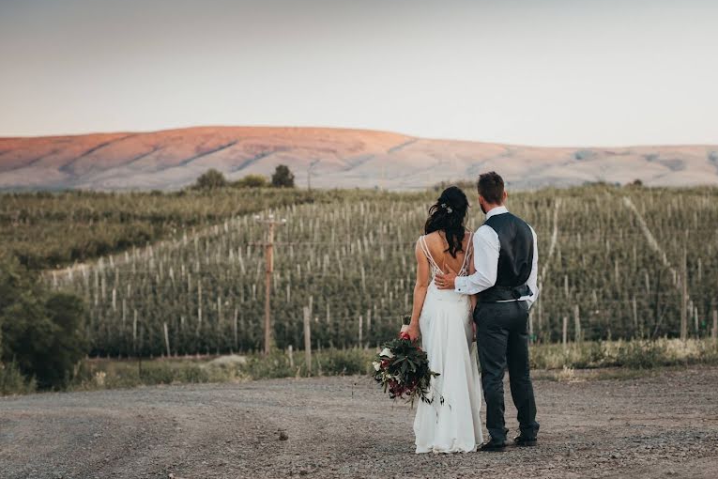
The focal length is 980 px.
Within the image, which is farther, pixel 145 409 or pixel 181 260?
pixel 181 260

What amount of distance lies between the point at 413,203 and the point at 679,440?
44.9m

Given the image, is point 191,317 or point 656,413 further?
point 191,317

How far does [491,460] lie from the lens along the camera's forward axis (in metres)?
6.97

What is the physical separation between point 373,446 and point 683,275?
10257mm

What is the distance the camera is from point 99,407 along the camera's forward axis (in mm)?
13052

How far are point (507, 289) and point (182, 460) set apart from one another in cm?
320

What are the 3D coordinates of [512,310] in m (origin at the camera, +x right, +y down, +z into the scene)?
(1.16, 0.54, 7.36)

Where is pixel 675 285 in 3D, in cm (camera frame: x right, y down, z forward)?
(900, 130, 2766)

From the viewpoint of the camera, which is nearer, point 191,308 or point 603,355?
point 603,355

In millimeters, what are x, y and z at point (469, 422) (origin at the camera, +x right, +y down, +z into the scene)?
(858, 1415, 7559)

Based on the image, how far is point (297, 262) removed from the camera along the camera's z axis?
33.9 metres

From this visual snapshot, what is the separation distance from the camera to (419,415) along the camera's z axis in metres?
7.64

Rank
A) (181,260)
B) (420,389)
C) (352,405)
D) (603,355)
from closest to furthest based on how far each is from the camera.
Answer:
(420,389)
(352,405)
(603,355)
(181,260)

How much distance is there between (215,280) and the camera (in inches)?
1289

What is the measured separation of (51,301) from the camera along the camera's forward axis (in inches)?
884

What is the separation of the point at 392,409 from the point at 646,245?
962 inches

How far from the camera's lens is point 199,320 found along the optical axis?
27.7 metres

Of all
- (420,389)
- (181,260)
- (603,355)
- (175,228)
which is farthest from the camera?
(175,228)

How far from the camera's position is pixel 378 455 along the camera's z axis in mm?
7826

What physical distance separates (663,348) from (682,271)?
3.27 m

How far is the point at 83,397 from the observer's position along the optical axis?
48.8ft

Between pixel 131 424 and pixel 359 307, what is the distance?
1707 cm
